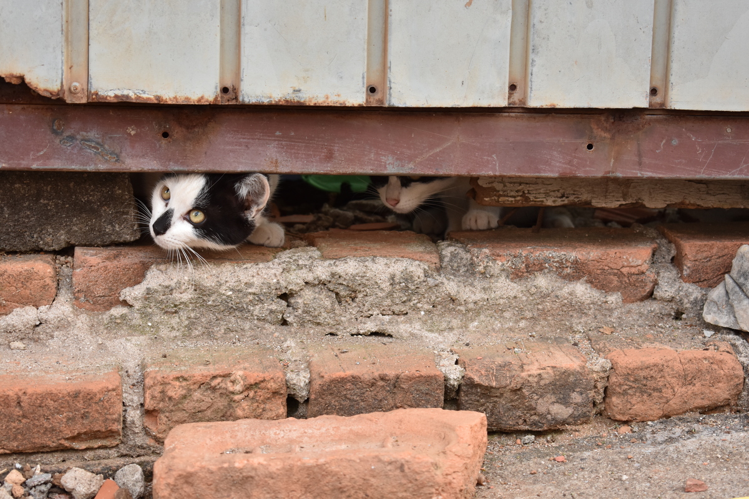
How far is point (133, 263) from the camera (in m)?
1.50
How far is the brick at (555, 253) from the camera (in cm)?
157.9
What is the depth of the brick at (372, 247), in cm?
155.6
